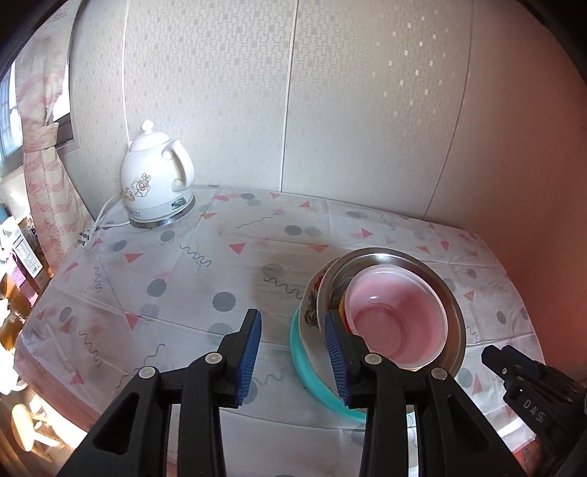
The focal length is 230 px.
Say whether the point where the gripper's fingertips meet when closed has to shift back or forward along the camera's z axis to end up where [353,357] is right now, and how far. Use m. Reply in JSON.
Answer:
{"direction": "back", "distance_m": 0.051}

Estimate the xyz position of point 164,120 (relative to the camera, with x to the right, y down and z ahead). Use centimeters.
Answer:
(-28.7, -30.7, 38.1)

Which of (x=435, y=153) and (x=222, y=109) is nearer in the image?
(x=222, y=109)

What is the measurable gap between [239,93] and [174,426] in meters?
0.539

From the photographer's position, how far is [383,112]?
1.225 ft

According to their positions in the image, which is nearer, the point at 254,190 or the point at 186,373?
the point at 186,373

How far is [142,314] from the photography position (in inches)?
9.53

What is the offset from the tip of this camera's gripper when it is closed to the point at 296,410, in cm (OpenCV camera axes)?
(0.5, 11.9, 5.8)

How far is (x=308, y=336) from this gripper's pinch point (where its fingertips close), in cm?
7.6

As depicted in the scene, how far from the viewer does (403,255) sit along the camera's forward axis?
25.1 cm

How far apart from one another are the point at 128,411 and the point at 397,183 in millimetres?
584

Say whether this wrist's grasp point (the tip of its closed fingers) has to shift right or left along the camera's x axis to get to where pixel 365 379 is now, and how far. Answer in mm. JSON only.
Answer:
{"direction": "right", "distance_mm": 27}

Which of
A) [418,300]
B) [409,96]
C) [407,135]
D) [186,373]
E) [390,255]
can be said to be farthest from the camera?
[407,135]

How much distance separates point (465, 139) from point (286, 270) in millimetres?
537

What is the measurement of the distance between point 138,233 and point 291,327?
13.24 inches

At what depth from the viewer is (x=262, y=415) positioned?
0.595 feet

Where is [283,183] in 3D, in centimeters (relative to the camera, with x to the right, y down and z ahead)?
(-2.1, -16.9, 50.2)

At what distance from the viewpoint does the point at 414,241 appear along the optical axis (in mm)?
418

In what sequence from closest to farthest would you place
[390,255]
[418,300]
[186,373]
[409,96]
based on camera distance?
[186,373]
[418,300]
[390,255]
[409,96]

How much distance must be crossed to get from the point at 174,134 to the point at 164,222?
0.704ft

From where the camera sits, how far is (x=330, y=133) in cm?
41.8

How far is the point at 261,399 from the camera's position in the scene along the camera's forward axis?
0.638ft

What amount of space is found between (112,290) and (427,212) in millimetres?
723

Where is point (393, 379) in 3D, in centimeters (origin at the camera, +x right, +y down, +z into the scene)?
(3.5, 4.2, 6.3)

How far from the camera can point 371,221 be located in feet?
1.488

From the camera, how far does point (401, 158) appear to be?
17.36 inches
